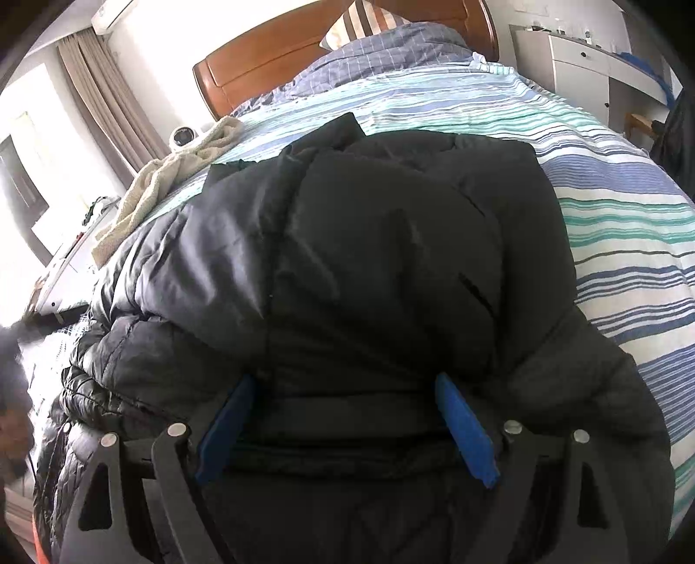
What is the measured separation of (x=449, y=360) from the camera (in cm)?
9.7

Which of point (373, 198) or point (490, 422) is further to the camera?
point (373, 198)

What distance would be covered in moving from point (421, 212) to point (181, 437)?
0.379 feet

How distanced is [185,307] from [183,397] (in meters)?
0.043

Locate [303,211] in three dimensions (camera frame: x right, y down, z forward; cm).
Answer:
(-1.6, -3.6, 10.4)

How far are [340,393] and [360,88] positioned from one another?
940mm

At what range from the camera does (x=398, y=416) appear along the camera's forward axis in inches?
3.72

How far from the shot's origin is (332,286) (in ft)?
0.306

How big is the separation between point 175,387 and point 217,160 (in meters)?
0.707

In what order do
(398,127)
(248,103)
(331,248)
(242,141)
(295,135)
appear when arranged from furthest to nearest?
(248,103), (242,141), (295,135), (398,127), (331,248)

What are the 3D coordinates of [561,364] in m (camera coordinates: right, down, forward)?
(0.083, 0.025, 0.074)

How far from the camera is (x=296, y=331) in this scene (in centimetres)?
9.7

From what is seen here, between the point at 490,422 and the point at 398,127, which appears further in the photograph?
the point at 398,127

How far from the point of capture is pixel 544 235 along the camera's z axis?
0.098 m

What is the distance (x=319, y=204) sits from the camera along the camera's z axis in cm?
10.3

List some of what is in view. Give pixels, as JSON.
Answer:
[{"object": "bed", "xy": [629, 226]}, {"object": "wooden headboard", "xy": [269, 57]}]

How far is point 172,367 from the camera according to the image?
11.0 cm

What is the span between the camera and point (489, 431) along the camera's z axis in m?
0.066
